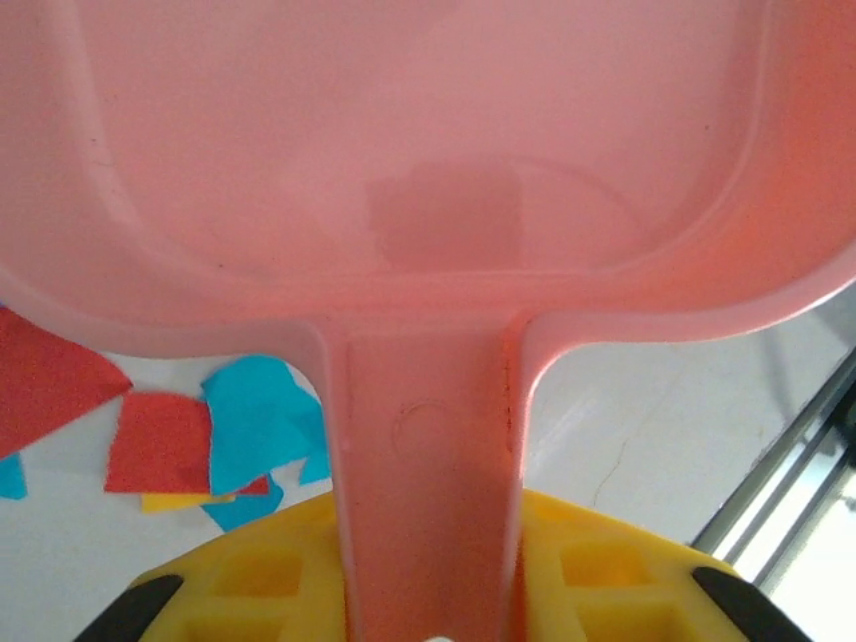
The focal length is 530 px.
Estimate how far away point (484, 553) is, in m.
0.068
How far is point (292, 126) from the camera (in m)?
0.091
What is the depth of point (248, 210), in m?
0.093
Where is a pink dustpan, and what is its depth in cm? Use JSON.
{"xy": [415, 199], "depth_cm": 9.4}
